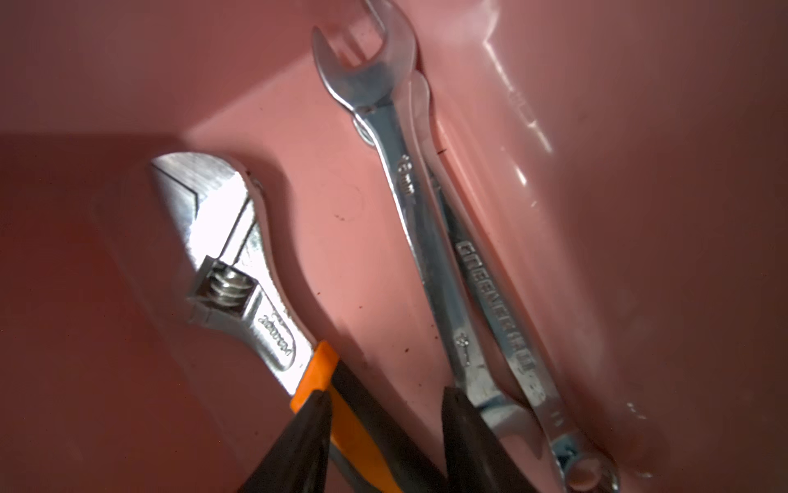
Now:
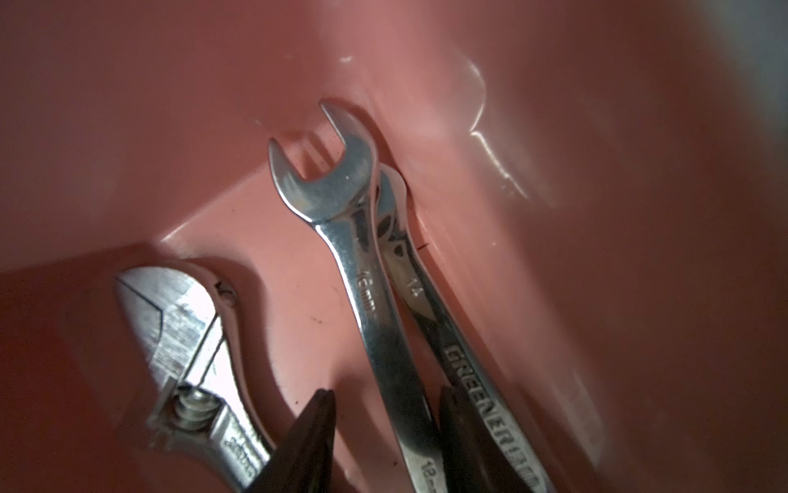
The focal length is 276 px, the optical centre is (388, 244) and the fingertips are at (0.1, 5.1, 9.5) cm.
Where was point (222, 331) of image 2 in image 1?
[253, 215]
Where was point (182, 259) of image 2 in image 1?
[213, 151]
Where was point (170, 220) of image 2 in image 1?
[201, 114]
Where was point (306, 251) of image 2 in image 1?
[331, 151]
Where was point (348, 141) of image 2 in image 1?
[389, 29]
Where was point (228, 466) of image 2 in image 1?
[261, 341]
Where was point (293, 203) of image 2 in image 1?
[336, 90]
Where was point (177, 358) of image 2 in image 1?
[212, 239]
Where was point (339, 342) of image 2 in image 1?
[361, 238]
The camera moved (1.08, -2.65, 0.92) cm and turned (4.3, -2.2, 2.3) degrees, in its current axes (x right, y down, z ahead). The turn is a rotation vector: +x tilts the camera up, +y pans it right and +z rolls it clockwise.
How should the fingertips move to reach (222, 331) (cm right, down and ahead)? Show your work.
Match in image 1: (253, 215)
Lens distortion: small, but non-square pixels can throw off triangulation
Depth ≈ 9.1 cm
Right of the camera ≈ -5.5 cm
Down from the camera ≈ 2.7 cm
Offset = (right, down, depth) − fingertips = (-5.5, 2.7, 9.1) − (0.1, 5.1, 9.5) = (-5.6, -2.4, -0.4) cm
Between the fingers? no
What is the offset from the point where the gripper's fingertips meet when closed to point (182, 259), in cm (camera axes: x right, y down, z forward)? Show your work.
Match in image 1: (213, 151)
Lens distortion: small, but non-square pixels can throw off triangulation
Depth ≈ 10.0 cm
Right of the camera = (x − centre x) × depth ÷ focal length = (182 − 388) × 10.0 ÷ 276 = -7.5 cm
Down from the camera = (y − centre y) × depth ÷ focal length = (259 − 244) × 10.0 ÷ 276 = 0.5 cm
Offset = (right, down, depth) − fingertips = (-7.5, 0.5, 10.0) − (0.1, 5.1, 9.5) = (-7.6, -4.6, 0.5) cm
Between the fingers? no
